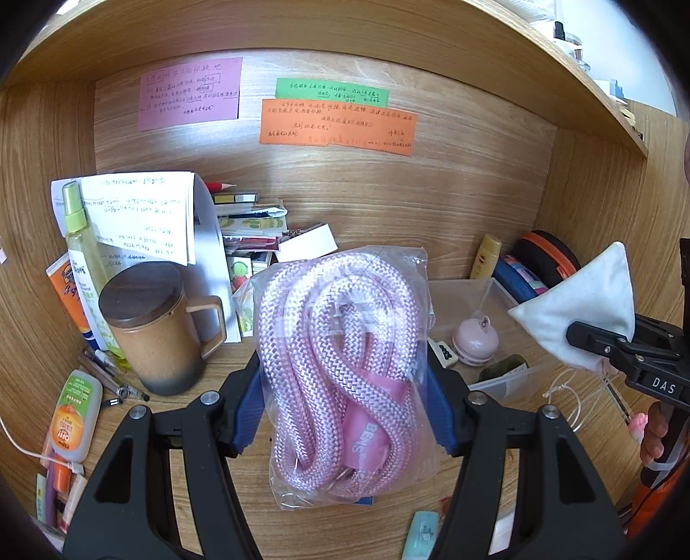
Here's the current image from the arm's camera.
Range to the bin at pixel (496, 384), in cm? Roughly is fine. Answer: About 19 centimetres
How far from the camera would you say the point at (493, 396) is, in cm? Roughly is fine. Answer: About 21 centimetres
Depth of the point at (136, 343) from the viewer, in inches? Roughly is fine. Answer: About 7 inches
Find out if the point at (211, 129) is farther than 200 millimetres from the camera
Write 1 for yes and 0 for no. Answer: 1
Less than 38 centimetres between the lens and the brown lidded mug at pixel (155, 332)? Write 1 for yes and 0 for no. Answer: 1
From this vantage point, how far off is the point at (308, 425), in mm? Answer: About 86 millimetres
